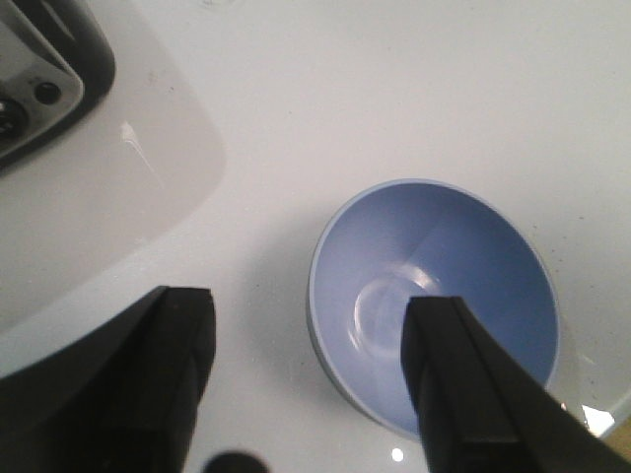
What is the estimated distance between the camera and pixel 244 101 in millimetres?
356

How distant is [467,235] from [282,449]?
0.167 metres

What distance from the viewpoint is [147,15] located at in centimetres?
37.8

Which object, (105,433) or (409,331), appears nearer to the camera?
(105,433)

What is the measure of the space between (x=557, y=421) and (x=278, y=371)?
242 millimetres

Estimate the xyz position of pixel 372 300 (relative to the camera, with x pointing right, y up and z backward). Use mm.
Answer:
(33, -51, -289)

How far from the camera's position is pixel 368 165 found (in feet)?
1.118

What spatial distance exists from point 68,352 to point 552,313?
0.237 metres

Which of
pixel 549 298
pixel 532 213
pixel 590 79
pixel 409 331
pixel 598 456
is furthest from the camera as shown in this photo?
pixel 590 79

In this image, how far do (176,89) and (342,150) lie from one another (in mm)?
131

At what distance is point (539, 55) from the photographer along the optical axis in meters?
0.368

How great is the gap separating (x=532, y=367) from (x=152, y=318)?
21.3cm

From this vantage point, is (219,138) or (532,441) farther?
(219,138)

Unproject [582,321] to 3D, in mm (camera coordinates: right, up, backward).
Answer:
(169, -68, -310)

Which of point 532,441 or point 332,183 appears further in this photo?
point 332,183

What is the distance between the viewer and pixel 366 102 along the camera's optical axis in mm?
355

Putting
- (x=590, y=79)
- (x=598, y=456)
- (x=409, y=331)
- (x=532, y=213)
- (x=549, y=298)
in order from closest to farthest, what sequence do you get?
1. (x=598, y=456)
2. (x=409, y=331)
3. (x=549, y=298)
4. (x=532, y=213)
5. (x=590, y=79)

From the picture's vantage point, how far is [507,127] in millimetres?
350

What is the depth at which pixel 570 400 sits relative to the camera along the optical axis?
0.296 m

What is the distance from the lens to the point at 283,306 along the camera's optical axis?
0.310 metres

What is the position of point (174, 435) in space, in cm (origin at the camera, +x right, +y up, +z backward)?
(-2.3, -3.5, -7.8)

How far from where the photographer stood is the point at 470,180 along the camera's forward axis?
1.108ft

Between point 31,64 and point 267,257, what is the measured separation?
18.1 cm
